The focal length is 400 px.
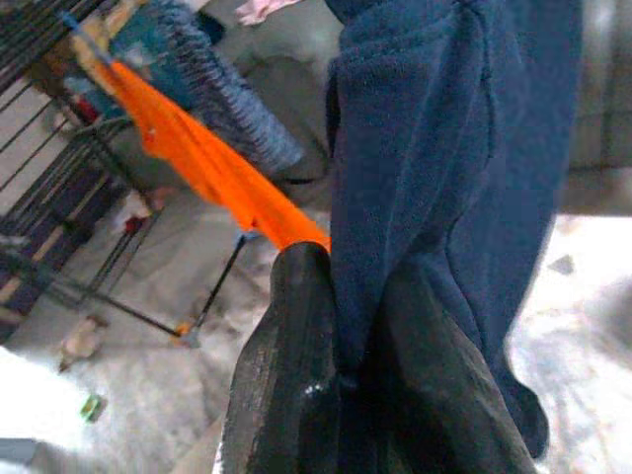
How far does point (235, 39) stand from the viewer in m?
1.027

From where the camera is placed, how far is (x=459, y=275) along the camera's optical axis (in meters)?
0.093

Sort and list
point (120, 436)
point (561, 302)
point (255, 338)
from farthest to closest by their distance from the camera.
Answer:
point (120, 436) → point (561, 302) → point (255, 338)

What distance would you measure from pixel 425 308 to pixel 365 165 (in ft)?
0.085

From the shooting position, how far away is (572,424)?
0.670 metres

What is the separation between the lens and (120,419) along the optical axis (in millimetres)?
1159

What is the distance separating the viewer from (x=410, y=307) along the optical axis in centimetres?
6.5

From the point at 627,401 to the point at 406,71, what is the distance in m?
0.834

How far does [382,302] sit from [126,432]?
130.8cm

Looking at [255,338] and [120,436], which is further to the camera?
[120,436]

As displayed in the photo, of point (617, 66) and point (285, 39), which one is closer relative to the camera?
point (617, 66)

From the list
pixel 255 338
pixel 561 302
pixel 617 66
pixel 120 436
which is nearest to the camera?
pixel 255 338

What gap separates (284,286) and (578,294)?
898 mm

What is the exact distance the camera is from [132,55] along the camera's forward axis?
44.55 inches

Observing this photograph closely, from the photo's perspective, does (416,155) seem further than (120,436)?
No

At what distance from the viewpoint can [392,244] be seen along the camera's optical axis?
0.234 ft

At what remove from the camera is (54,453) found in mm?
1206

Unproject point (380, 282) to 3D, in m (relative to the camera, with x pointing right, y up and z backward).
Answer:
(0.011, -0.008, -0.069)

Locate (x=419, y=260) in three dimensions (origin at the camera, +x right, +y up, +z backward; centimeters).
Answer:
(2.0, -0.5, -7.7)

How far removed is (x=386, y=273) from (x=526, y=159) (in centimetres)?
6.9

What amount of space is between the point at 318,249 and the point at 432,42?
0.138 feet

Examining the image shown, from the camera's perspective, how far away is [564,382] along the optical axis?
2.325ft

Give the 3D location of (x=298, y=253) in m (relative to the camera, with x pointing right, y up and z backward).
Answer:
(-0.004, -0.003, -0.075)
